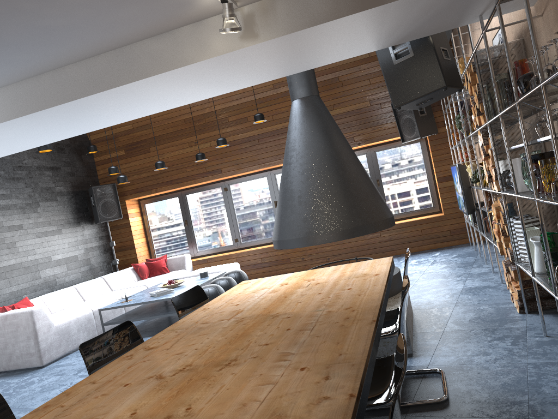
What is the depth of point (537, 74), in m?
2.52
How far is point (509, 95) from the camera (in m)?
3.33
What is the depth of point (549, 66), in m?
2.32
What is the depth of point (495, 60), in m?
3.84
